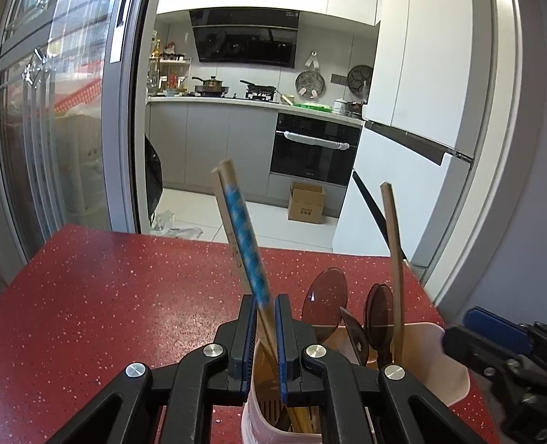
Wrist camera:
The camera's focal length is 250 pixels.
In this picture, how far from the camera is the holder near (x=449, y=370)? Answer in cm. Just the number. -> 13.6
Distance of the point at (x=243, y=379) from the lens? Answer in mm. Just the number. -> 68
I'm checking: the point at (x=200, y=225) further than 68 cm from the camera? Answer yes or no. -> Yes
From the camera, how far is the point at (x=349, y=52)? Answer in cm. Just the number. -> 175.2
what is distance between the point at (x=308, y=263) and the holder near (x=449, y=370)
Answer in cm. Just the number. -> 32.3
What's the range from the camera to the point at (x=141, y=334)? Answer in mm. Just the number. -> 256
